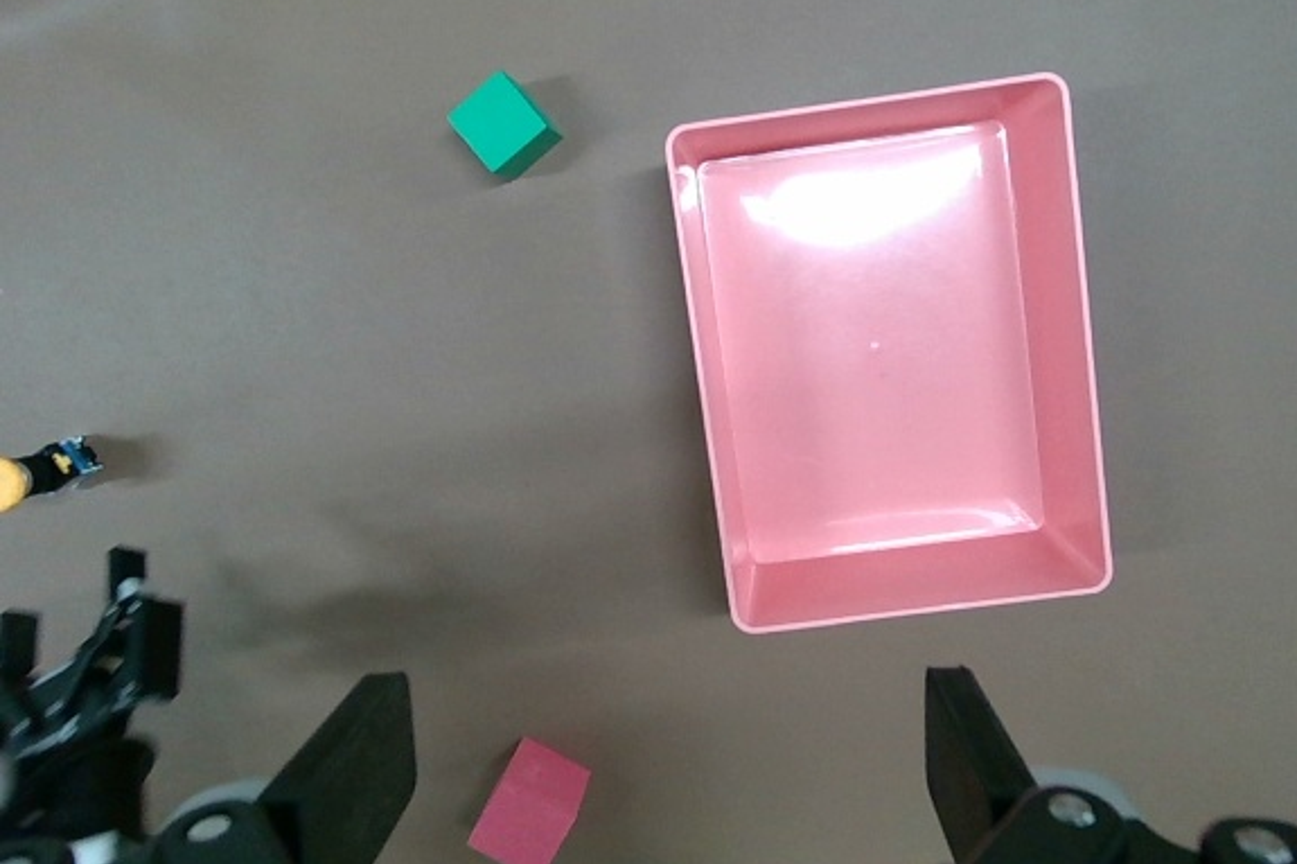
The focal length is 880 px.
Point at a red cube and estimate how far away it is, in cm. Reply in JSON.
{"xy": [531, 808], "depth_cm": 62.8}
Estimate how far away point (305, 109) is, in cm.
62.9
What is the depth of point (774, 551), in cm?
65.2
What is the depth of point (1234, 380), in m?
0.62
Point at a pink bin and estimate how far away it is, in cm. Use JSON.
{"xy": [892, 610], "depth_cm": 56.2}
